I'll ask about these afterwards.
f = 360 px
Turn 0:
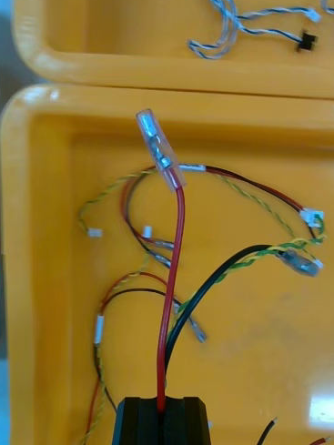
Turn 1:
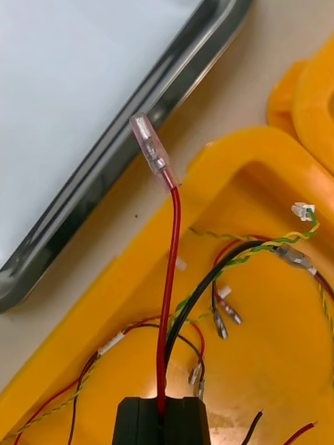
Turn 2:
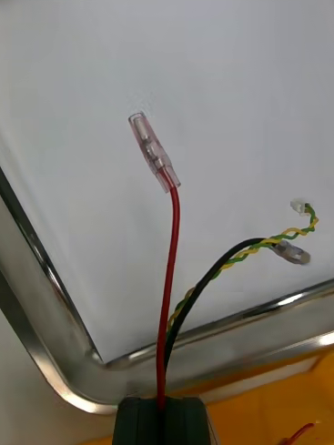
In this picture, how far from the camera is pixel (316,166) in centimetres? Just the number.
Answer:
19.1
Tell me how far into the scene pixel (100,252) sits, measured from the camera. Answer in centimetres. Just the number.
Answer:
20.5
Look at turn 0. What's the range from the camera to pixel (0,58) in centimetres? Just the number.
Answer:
24.9
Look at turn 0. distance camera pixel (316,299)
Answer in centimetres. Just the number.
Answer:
26.8
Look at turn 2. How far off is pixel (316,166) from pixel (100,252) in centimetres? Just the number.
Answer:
12.6
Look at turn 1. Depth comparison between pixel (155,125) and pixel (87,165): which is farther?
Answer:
pixel (87,165)
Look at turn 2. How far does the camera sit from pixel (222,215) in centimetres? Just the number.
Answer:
19.8
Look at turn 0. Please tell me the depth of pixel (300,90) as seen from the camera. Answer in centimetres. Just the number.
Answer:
18.4
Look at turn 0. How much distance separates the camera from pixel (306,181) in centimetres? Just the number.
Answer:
25.3
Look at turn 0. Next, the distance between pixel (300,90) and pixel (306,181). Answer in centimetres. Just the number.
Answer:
8.5
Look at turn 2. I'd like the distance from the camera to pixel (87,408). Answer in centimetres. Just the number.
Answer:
20.0
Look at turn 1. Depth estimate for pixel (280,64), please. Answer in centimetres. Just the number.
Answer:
20.6
